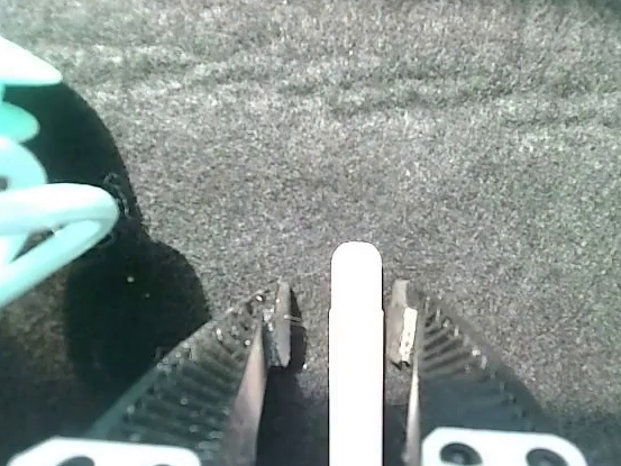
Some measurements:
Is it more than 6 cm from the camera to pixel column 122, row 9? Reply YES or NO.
YES
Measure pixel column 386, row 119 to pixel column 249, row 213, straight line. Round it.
It's about 4 cm.
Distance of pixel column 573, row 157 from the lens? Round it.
Looks like 12 cm.
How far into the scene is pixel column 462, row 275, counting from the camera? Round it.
It's 12 cm away.
